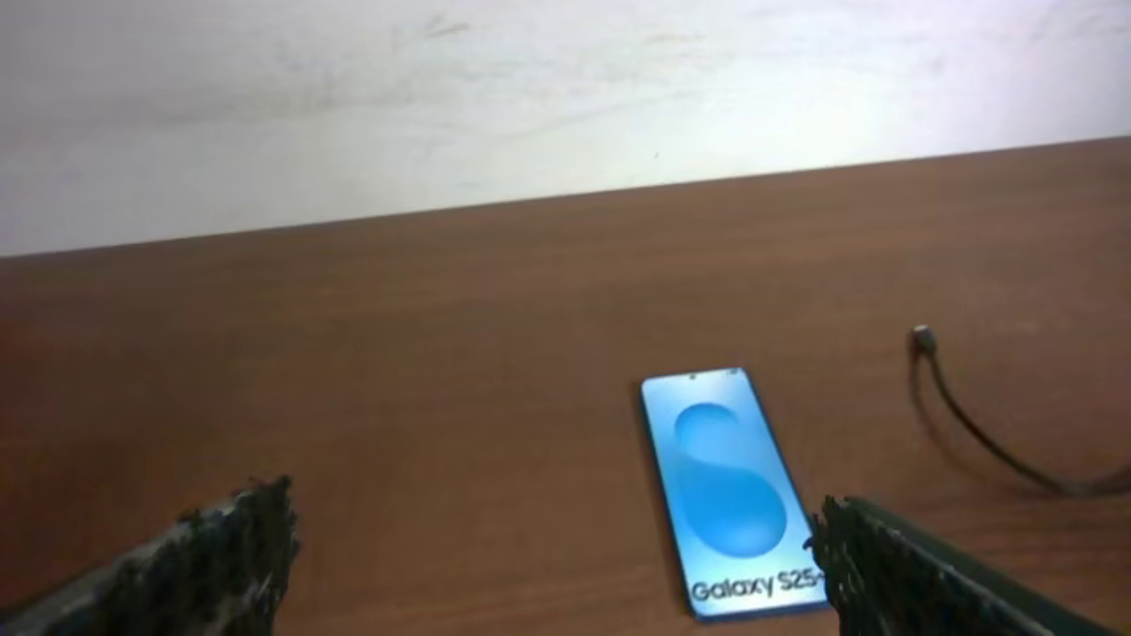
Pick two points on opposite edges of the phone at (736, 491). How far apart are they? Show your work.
Real span ≈ 7.4 cm
Edges: (668, 508), (790, 479)
Apparent span = sqrt((790 - 668)^2 + (508 - 479)^2) = 125 px
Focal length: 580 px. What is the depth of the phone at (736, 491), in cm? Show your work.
Distance from the camera = focal length * real span / apparent span = 580 * 7.4 / 125 = 34.3 cm
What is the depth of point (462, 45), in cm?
49.1
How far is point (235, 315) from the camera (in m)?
0.49
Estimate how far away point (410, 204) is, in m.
0.59
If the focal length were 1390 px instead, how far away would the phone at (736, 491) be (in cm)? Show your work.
Distance from the camera = focal length * real span / apparent span = 1390 * 7.4 / 125 = 82.3 cm
